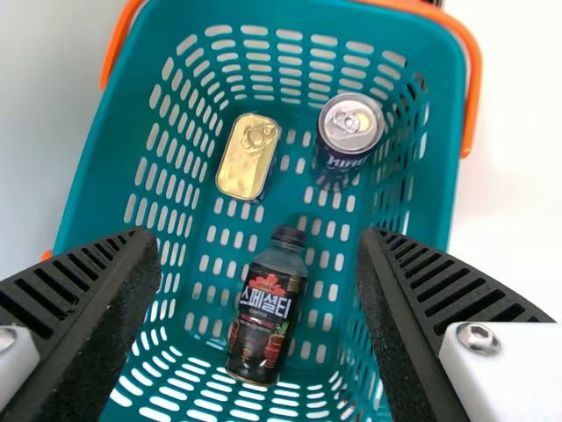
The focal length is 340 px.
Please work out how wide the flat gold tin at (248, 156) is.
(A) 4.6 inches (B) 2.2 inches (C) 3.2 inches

(B) 2.2 inches

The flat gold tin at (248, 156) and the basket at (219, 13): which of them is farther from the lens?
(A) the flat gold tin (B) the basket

(A) the flat gold tin

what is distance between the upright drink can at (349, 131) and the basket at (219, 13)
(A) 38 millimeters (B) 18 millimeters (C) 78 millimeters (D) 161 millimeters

(D) 161 millimeters

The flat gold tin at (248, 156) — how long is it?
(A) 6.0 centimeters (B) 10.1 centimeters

(B) 10.1 centimeters

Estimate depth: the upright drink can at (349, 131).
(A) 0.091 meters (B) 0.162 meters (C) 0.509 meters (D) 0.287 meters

(D) 0.287 meters

